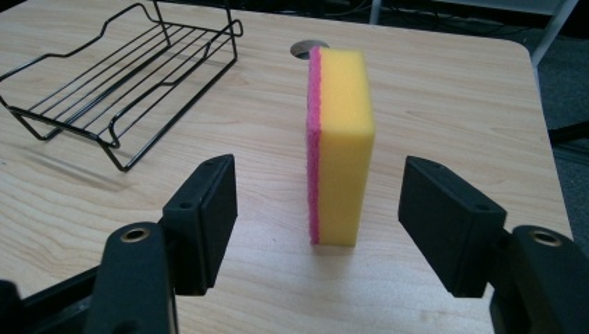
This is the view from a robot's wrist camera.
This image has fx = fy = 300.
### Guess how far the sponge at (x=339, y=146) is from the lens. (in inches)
About 5.2 in.

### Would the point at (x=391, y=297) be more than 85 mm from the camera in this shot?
Yes.

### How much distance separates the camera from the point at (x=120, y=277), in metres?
About 0.055 m.

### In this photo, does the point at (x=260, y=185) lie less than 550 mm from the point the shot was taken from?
Yes.

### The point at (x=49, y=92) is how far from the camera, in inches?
About 13.8 in.

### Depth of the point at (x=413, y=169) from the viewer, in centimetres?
About 9.5 cm.

